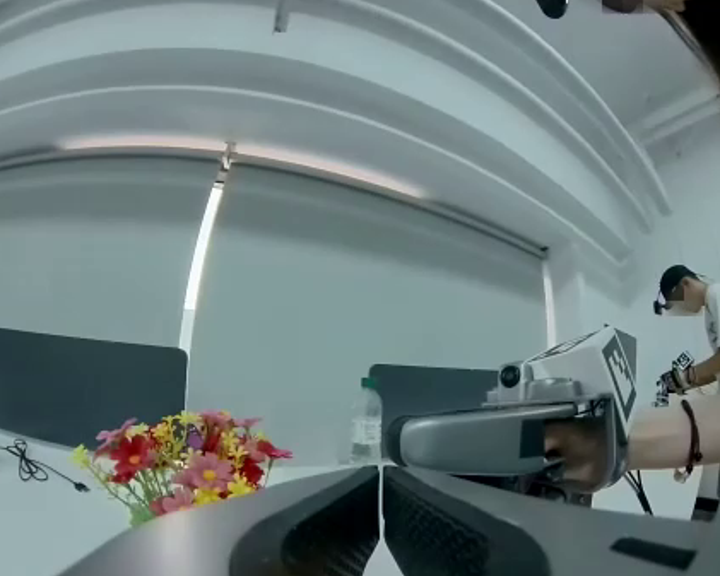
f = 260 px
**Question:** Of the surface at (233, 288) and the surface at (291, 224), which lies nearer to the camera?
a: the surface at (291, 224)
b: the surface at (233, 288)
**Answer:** b: the surface at (233, 288)

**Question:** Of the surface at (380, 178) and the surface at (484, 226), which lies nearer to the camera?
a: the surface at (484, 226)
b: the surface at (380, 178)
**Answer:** b: the surface at (380, 178)

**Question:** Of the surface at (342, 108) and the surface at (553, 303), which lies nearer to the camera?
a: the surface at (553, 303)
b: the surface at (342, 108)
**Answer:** b: the surface at (342, 108)

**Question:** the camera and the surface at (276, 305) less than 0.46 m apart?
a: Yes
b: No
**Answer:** b: No

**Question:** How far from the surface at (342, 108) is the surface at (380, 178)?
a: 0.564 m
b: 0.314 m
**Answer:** b: 0.314 m

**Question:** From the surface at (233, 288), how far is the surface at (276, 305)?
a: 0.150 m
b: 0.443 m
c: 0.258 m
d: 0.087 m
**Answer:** a: 0.150 m

